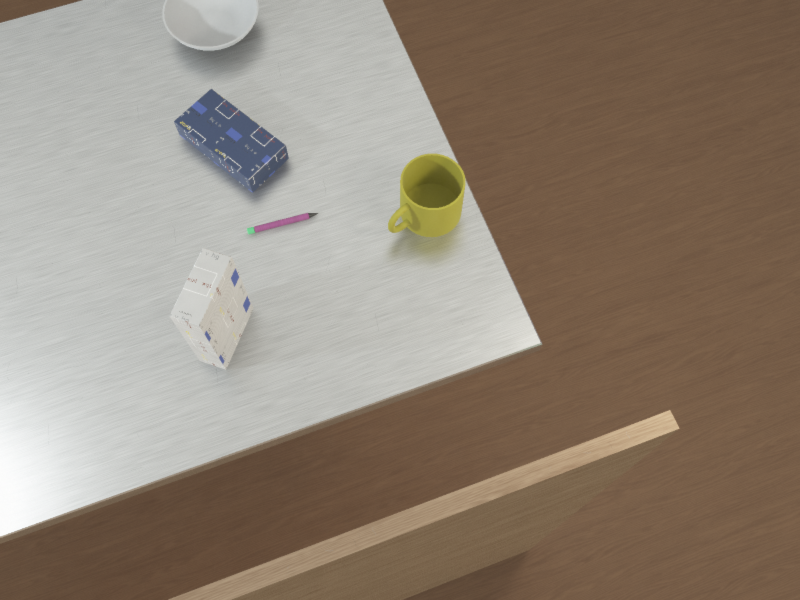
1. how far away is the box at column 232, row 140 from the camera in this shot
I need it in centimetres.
Around 124 cm.
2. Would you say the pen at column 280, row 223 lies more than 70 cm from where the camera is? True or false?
true
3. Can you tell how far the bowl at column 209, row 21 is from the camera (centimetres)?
Around 137 cm.
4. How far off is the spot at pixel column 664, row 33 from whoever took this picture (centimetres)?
I'd estimate 234 cm.
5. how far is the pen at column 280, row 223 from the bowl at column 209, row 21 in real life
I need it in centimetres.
~40 cm
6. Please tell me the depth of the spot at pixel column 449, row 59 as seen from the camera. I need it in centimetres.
231 cm from the camera.
